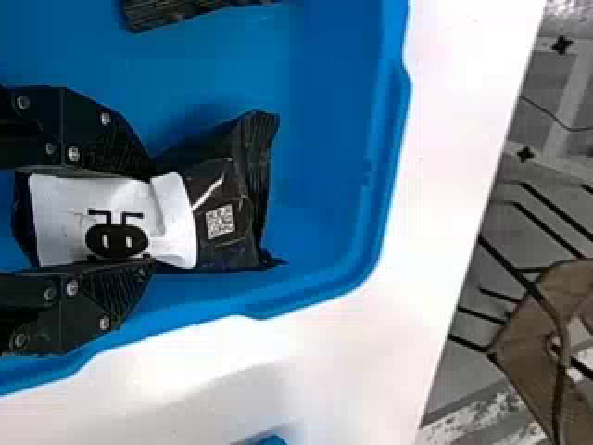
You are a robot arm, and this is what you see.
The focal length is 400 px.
From the camera, how far is the surface at <349, 241>?
A) 38.7 cm B) 22.8 cm
B)
Find the depth of the surface at <469, 182>.
A) 36.1 cm B) 25.5 cm C) 51.0 cm
A)
Please identify which of the surface at <334, 193> and the surface at <204, 355> is nearest the camera.
A) the surface at <204, 355> B) the surface at <334, 193>
B)
What's the camera depth reading for the surface at <391, 177>?
A) 20.6 cm B) 40.3 cm
A)
So how far is the surface at <204, 355> from the surface at <334, 193>?
A) 74.1 cm B) 17.3 cm C) 35.7 cm D) 153.5 cm
B)
